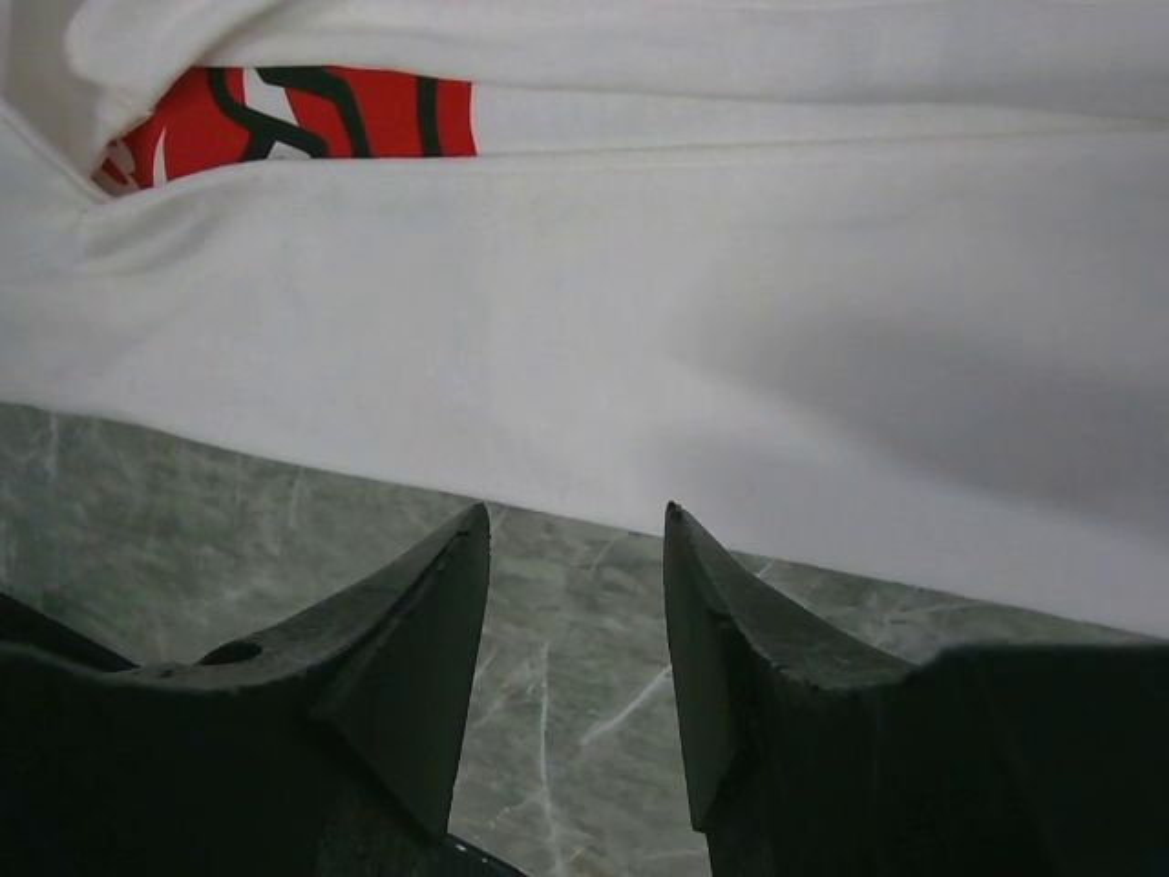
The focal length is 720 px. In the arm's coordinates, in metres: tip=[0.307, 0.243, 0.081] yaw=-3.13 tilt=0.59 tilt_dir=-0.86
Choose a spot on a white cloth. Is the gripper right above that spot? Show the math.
White cloth: at (866, 333)
Going straight down, the gripper lands at: (676, 410)
Error right in the picture ≈ 0.048 m
Error up in the picture ≈ 0.028 m
Picture right, in the arm's axes = (cos(yaw), sin(yaw)) = (cos(-3.13), sin(-3.13)) = (-1.000, -0.012)
Picture up, in the arm's axes = (-sin(yaw), cos(yaw)) = (0.012, -1.000)
Move = error right × picture right + error up × picture up = 0.048 × (-1.000, -0.012) + 0.028 × (0.012, -1.000) = (-0.048, -0.029) m
Goal = tip + move = (0.307, 0.243) + (-0.048, -0.029) = (0.259, 0.214) m
Distance to move = √((-0.048)² + (-0.029)²) = 0.056 m
Lined up (within 0.02 m)? 0.056 ≥ 0.02, so no
